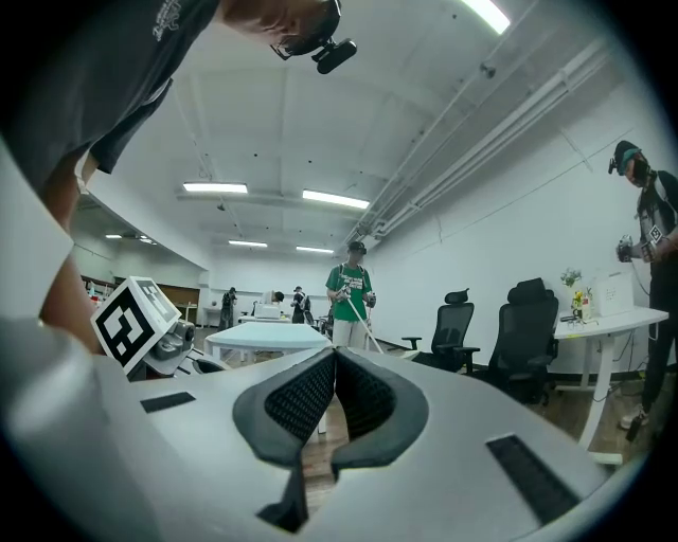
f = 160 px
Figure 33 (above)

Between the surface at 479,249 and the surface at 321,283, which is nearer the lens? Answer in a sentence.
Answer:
Of the surface at 321,283 and the surface at 479,249, the one in front from the camera's view is the surface at 479,249.
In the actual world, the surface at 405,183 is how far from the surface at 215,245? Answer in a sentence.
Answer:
The estimated distance from the surface at 215,245 to the surface at 405,183 is 661cm.
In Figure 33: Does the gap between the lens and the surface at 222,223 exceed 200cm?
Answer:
yes
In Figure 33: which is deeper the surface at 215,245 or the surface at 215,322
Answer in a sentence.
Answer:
Of the surface at 215,245 and the surface at 215,322, the camera is farther from the surface at 215,245.
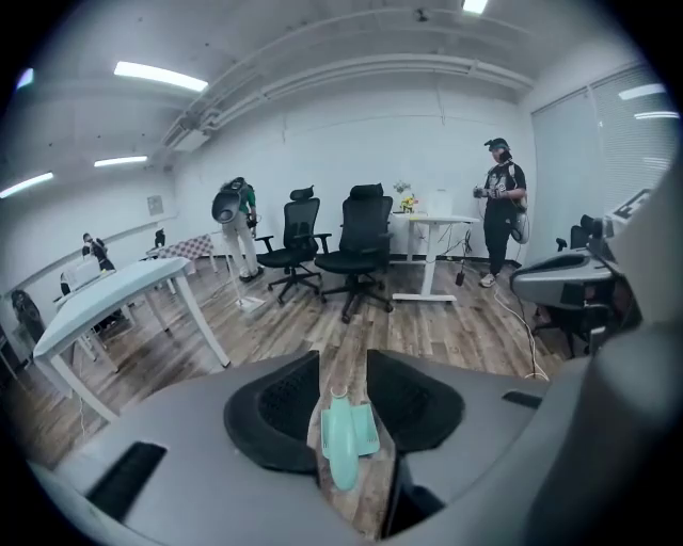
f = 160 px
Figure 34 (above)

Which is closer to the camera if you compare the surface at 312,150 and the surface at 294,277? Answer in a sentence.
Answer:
In the comparison between the surface at 312,150 and the surface at 294,277, the closer to the camera is the surface at 294,277.
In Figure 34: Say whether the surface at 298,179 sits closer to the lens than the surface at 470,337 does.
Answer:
no
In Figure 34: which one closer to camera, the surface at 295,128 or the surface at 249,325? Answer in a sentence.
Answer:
Comparing how far the surface at 295,128 and the surface at 249,325 are from the camera, the nearer is the surface at 249,325.
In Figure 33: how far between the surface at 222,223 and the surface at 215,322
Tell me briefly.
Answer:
Straight-line distance, the surface at 222,223 to the surface at 215,322: 334cm.
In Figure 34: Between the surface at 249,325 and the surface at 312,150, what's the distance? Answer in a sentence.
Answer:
distance from the surface at 249,325 to the surface at 312,150 is roughly 263cm
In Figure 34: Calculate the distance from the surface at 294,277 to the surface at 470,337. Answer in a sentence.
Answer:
The Euclidean distance from the surface at 294,277 to the surface at 470,337 measures 174cm.
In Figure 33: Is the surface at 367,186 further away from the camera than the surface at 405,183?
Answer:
yes
